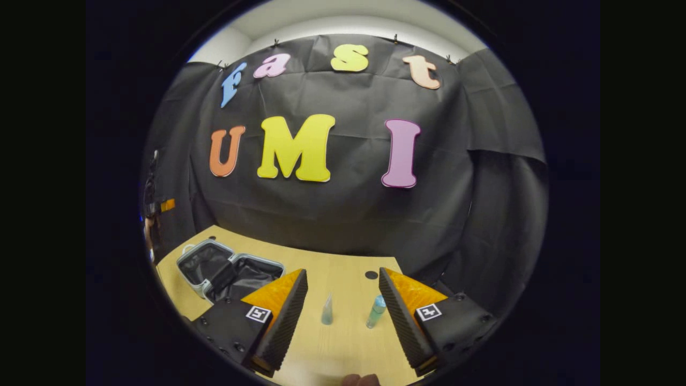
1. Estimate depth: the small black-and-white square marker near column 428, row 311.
roughly 67 mm
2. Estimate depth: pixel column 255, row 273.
roughly 541 mm
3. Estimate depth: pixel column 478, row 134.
roughly 592 mm
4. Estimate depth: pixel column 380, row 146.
roughly 674 mm
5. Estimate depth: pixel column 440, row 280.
roughly 883 mm
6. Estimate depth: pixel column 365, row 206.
roughly 757 mm
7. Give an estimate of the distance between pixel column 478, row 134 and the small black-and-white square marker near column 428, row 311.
roughly 951 mm
